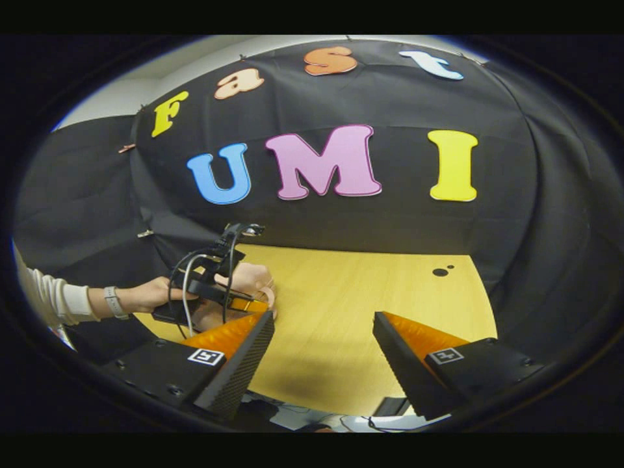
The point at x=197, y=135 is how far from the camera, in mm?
Approximately 642 millimetres.

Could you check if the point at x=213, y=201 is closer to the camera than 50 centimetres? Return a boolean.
False

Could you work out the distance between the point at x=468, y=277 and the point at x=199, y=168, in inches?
Approximately 49 inches.

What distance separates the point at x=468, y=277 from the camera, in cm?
Approximately 53 centimetres.

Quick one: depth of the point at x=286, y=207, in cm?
Approximately 77 centimetres.

